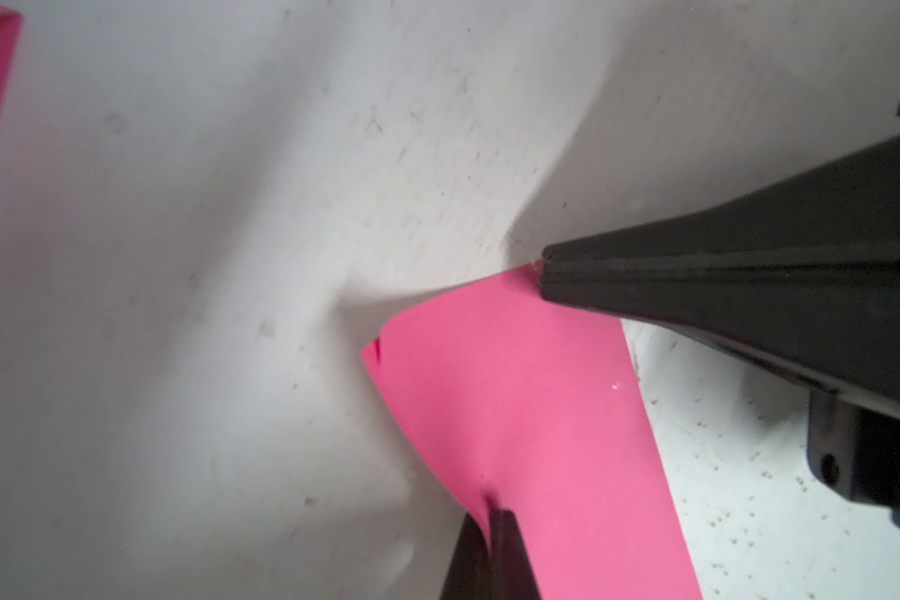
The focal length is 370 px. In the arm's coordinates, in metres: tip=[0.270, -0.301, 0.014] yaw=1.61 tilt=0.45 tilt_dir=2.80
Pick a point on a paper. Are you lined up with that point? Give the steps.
Paper: pixel (503, 375)
Where the gripper would land: (493, 520)
Offset right in the image ~ 0.002 m
Offset up in the image ~ 0.037 m
Image right, in the arm's axes = (cos(yaw), sin(yaw)) = (cos(1.61), sin(1.61)) = (-0.039, 0.999)
Image up, in the arm's axes = (-sin(yaw), cos(yaw)) = (-0.999, -0.039)
Move = offset right * image right + offset up * image up = 0.002 * (-0.039, 0.999) + 0.037 * (-0.999, -0.039) = (-0.037, 0.001) m
Target = tip + move = (0.270, -0.301) + (-0.037, 0.001) = (0.233, -0.300) m
Length of the move = sqrt((-0.037)**2 + 0.001**2) = 0.037 m
Lined up (within 0.02 m)? 0.037 >= 0.02, so no
